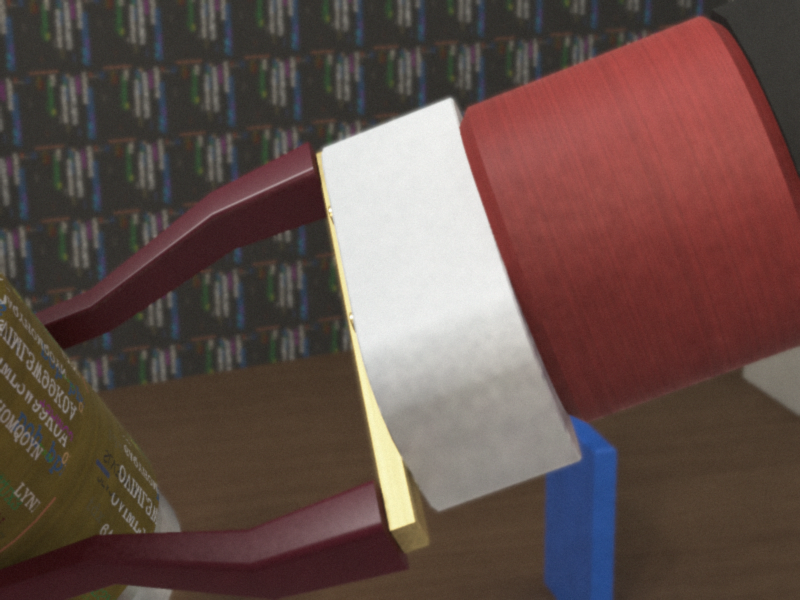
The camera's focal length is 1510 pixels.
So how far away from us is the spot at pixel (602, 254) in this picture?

0.9 feet

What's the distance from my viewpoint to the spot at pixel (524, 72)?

12.5 feet

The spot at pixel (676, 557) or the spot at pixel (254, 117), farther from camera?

the spot at pixel (254, 117)

